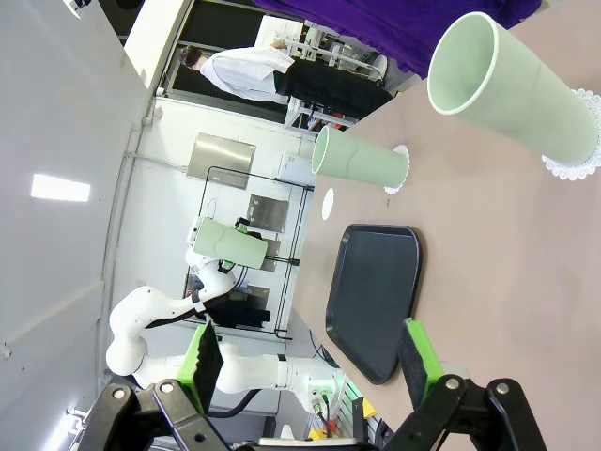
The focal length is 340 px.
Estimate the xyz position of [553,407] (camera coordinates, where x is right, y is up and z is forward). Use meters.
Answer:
(0.221, -0.153, 0.217)

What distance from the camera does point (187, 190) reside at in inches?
163.75

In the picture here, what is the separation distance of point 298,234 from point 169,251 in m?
1.68

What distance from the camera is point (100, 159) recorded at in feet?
10.58

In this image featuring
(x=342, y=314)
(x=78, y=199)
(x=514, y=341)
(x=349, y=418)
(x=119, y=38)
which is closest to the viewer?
(x=514, y=341)

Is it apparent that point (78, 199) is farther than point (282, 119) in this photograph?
No

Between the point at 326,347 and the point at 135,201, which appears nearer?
the point at 326,347

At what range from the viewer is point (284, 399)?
4114 mm

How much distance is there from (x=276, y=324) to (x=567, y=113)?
439.8 cm

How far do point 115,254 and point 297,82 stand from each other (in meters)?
3.27

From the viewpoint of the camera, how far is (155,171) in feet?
13.43

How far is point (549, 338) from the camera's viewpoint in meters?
0.25

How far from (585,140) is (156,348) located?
189.15 inches

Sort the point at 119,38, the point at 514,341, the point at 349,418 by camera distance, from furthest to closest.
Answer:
the point at 119,38, the point at 349,418, the point at 514,341

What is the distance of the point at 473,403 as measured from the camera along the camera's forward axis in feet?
0.29

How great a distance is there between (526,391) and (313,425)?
3.377ft

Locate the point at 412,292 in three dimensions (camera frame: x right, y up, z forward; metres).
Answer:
(0.158, -0.084, 0.478)

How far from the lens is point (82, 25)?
2.08 metres

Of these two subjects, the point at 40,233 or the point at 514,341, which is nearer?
the point at 514,341

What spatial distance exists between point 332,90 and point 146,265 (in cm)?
323.4

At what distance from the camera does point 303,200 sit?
4361 millimetres

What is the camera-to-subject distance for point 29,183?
81.32 inches

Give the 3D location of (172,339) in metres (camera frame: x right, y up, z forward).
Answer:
(-1.766, -1.391, 4.168)
